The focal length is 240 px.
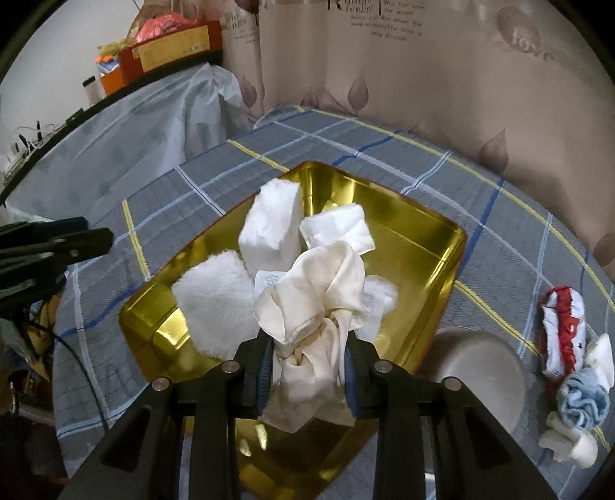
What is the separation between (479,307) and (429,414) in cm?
16.2

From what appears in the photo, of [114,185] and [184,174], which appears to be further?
[114,185]

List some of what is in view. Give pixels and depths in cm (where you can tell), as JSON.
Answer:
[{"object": "crumpled cream cloth", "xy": [315, 300], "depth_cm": 10.1}, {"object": "upturned steel bowl", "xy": [481, 372], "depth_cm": 10.4}, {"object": "gold tray", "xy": [422, 231], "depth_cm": 19.9}, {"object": "blue cloth", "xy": [584, 400]}, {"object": "red-and-white sock", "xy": [564, 331]}]

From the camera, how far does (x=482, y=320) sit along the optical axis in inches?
6.51

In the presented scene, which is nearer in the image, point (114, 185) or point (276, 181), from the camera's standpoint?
point (276, 181)

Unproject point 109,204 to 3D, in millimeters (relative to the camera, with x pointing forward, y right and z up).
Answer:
(566, -647, 187)

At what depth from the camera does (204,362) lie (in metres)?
0.157

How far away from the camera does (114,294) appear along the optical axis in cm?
19.4

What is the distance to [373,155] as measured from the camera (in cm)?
32.1

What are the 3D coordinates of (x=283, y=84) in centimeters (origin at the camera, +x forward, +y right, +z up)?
(43.0, -5.2, 40.3)

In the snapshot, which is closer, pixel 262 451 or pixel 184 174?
pixel 262 451

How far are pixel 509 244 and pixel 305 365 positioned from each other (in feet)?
0.936

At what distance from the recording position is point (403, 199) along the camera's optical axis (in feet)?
0.635

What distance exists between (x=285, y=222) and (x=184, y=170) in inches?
11.22

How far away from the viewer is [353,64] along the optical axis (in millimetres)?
341

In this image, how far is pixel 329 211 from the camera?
19.6 cm

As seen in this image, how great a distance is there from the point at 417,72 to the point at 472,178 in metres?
0.195

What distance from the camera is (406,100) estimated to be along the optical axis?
12.68 inches
